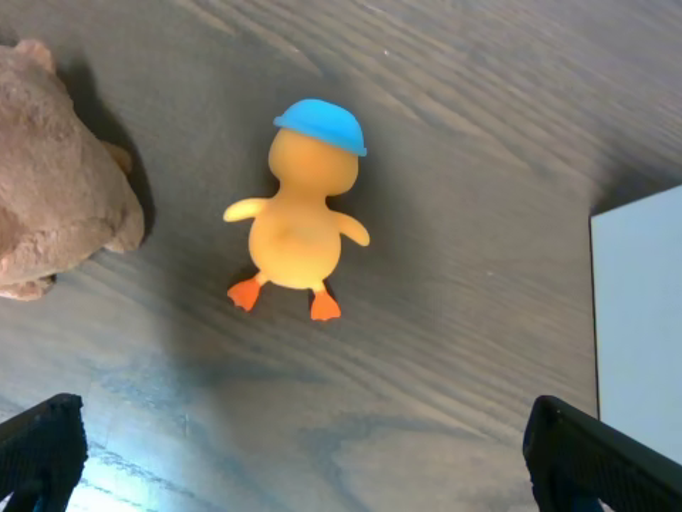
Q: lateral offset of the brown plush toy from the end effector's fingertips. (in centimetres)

left: 11.1 cm

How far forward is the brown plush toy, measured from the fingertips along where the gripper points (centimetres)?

approx. 10.0 cm

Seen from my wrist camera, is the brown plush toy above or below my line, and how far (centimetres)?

up: 2.8 cm

